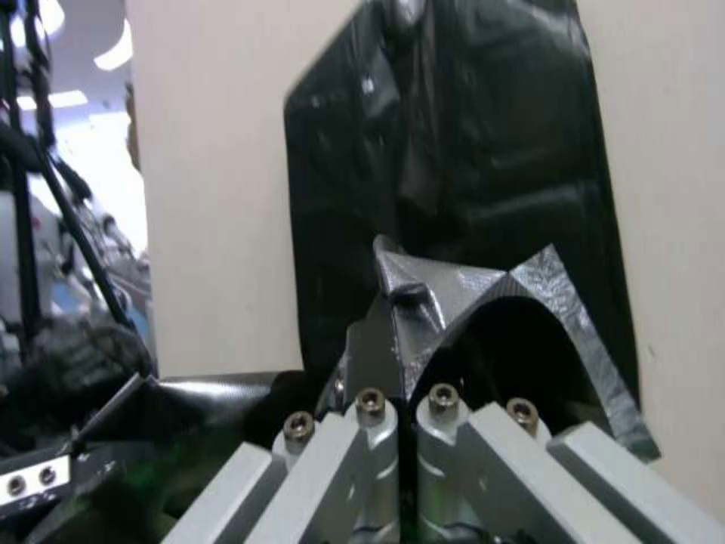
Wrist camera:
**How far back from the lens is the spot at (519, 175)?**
323 mm

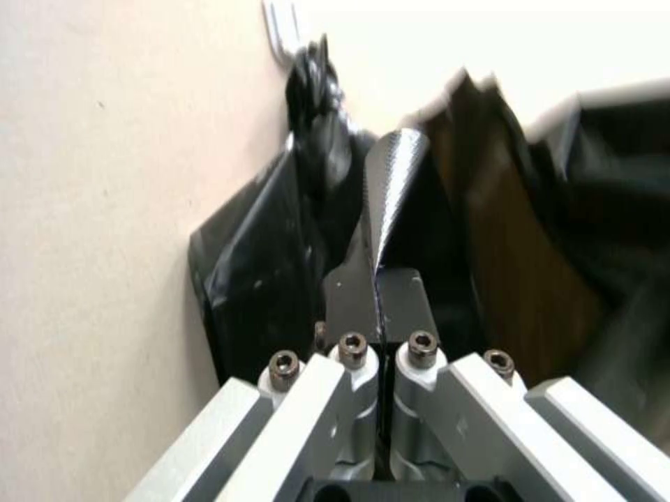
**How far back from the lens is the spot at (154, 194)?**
281 mm

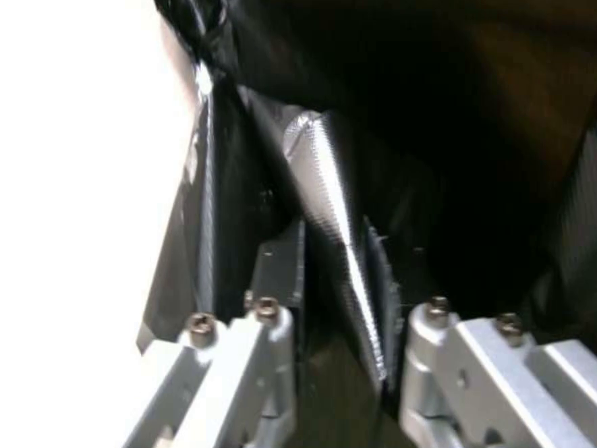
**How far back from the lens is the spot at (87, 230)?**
164 mm

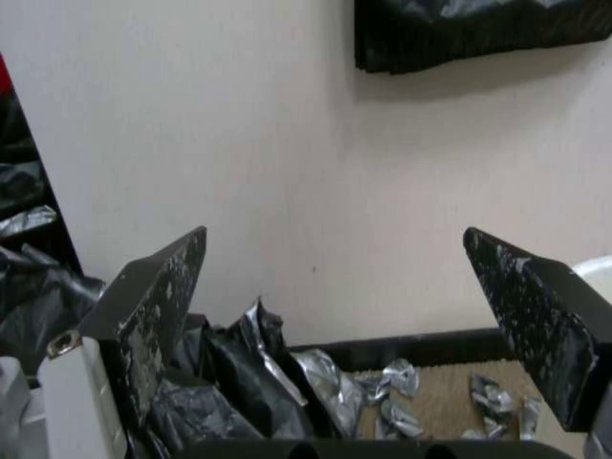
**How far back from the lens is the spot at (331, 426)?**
426 mm

